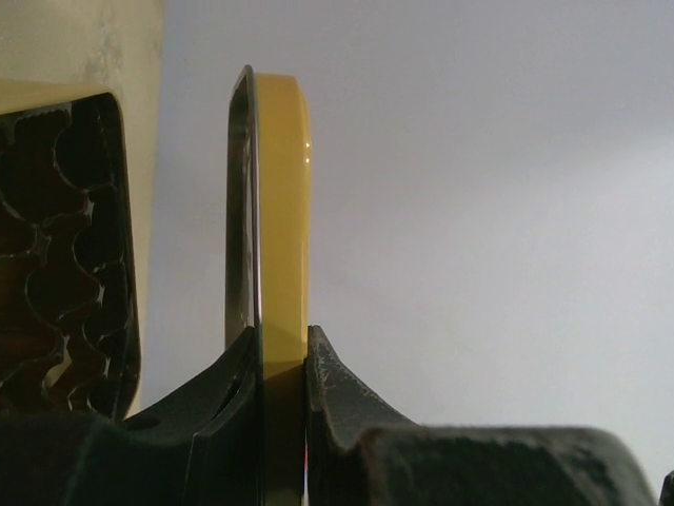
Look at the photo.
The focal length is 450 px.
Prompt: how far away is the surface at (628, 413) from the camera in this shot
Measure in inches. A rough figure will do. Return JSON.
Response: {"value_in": 24}

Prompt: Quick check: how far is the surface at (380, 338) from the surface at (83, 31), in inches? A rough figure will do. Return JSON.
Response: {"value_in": 17}

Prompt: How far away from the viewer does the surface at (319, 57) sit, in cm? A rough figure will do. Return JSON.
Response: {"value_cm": 53}

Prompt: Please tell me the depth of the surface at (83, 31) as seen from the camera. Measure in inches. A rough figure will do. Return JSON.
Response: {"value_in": 12}

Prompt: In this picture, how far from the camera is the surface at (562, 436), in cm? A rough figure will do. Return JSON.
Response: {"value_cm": 3}

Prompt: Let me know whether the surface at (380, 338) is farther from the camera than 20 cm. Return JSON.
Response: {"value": true}

